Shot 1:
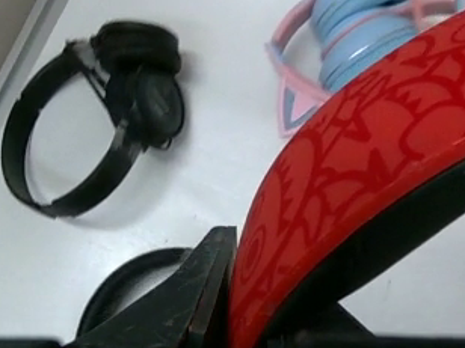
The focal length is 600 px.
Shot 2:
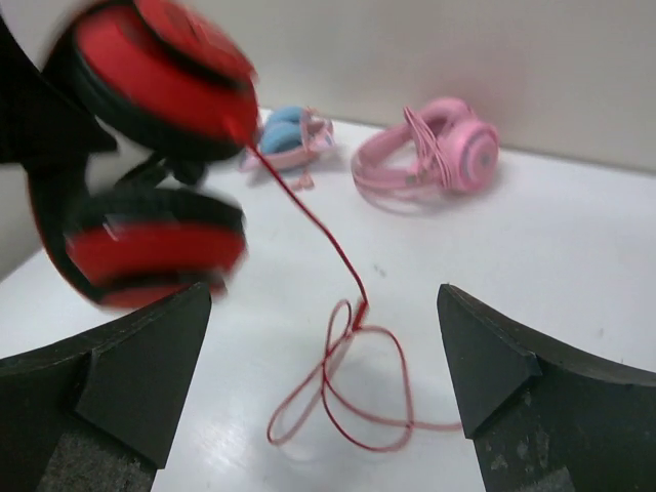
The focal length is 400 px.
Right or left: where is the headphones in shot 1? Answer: left
